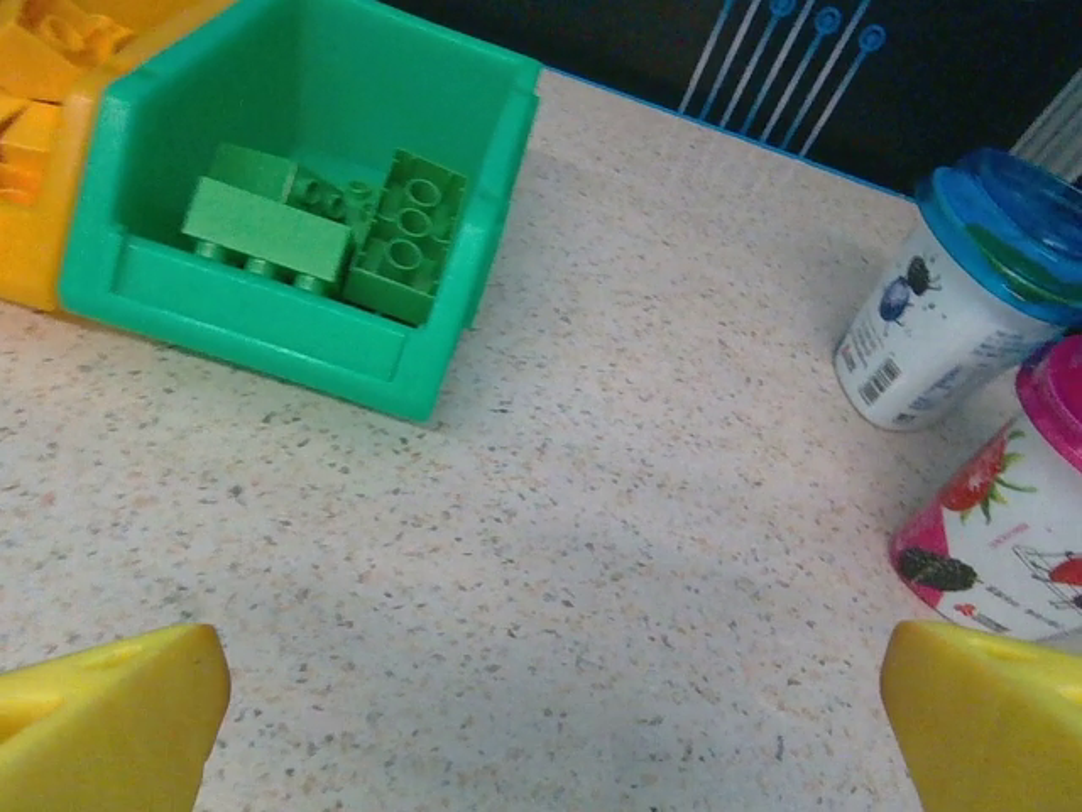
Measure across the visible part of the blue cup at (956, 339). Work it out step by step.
True size ≈ 12.7 cm
Endpoints: (909, 431), (1045, 170)
Size in pixels = √((1045 − 909)² + (431 − 170)²) = 294 px
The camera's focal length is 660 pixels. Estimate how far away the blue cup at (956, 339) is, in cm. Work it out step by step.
Depth = focal length × true size ÷ size in pixels = 660 × 12.7 ÷ 294 = 28.5 cm
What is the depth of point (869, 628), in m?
0.249
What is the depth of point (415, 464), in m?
0.238
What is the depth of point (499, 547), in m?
0.227
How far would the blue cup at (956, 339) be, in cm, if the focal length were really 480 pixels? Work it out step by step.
Depth = focal length × true size ÷ size in pixels = 480 × 12.7 ÷ 294 = 20.7 cm
